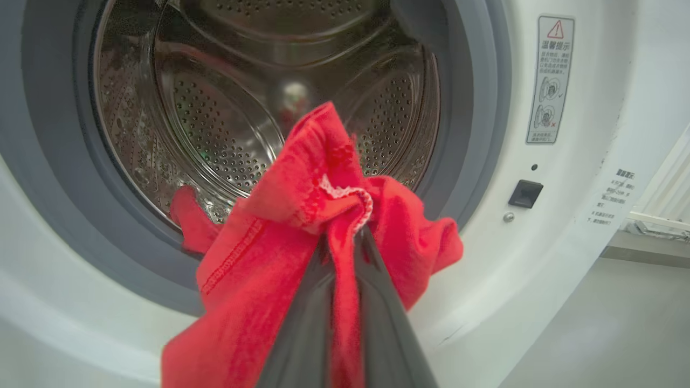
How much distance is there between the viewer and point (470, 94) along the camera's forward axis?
6.51 inches

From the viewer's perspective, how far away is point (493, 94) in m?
0.162

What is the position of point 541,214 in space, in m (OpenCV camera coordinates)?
(0.157, 0.020, 0.203)

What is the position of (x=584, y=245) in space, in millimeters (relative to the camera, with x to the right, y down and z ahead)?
(196, 46, 205)

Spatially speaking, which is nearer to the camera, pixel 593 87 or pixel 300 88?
pixel 593 87

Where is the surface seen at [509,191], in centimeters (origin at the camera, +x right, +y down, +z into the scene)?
(12.6, 0.2, 19.6)

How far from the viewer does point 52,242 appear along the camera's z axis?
0.573 ft

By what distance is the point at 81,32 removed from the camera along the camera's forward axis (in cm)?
16.1

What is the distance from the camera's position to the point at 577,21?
14.9cm

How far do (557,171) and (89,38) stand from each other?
0.350m

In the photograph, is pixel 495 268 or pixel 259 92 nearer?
pixel 495 268

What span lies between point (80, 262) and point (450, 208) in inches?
10.97

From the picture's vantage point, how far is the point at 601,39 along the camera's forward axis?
5.91 inches

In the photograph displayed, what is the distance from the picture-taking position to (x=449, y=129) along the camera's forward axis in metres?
0.200

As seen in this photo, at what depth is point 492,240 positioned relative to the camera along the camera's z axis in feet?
0.699

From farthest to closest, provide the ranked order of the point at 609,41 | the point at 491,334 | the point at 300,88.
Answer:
the point at 300,88
the point at 491,334
the point at 609,41

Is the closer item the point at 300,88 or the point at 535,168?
the point at 535,168

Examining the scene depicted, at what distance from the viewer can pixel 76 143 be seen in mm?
176

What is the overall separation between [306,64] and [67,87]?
1.064ft

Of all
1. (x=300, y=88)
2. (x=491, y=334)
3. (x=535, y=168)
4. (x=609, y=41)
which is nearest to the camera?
(x=609, y=41)

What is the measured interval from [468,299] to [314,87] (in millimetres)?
385

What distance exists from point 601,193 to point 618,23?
0.114 metres

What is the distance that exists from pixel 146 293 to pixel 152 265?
0.022 metres
